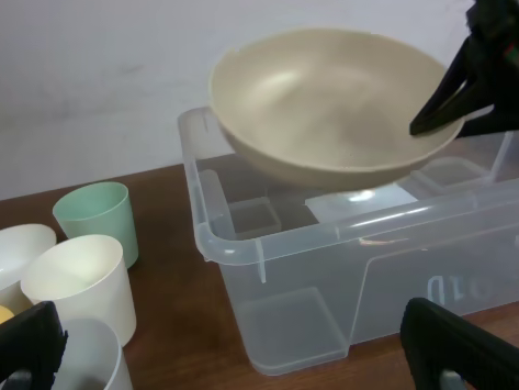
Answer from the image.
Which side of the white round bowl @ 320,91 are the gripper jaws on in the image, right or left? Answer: left
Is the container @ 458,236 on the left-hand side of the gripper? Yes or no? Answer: No
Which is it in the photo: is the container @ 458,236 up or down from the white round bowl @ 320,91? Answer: down
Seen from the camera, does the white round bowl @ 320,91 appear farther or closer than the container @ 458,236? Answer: farther
